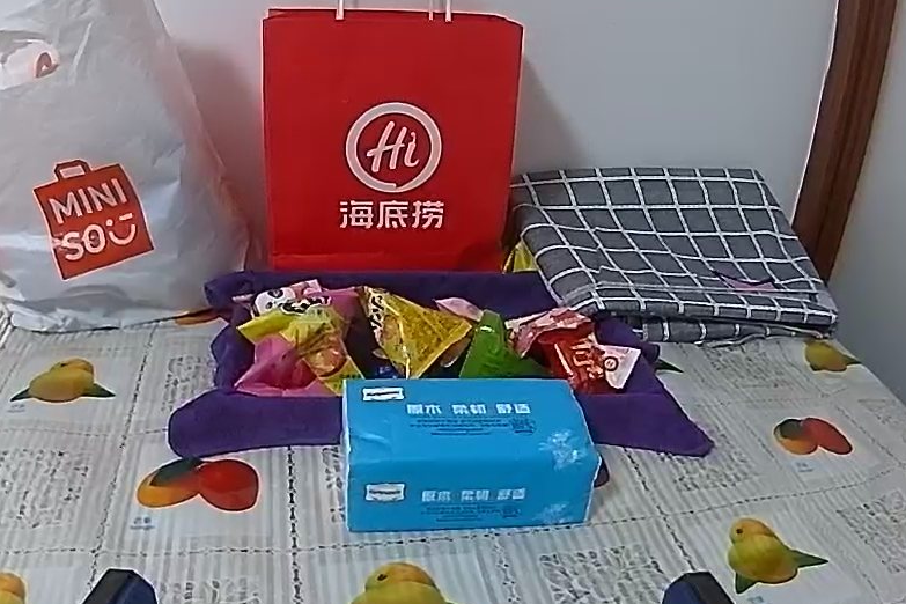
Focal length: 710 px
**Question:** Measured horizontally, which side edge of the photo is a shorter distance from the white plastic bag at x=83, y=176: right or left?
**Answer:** Left

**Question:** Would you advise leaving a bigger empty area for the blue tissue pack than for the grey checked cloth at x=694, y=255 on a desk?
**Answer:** No

